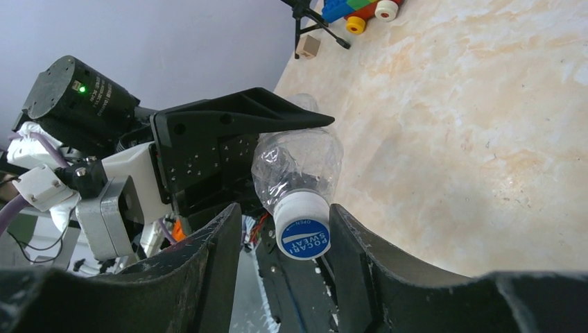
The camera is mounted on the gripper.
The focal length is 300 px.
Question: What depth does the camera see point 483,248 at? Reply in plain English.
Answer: Point 483,248 sits about 22 cm away.

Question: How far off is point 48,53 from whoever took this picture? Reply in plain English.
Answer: Depth: 59 cm.

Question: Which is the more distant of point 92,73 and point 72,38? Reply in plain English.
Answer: Point 72,38 is more distant.

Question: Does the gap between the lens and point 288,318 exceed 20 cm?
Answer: yes

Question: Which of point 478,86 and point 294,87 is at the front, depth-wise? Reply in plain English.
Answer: Point 478,86 is nearer the lens.

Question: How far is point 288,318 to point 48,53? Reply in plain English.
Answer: Close to 67 cm.

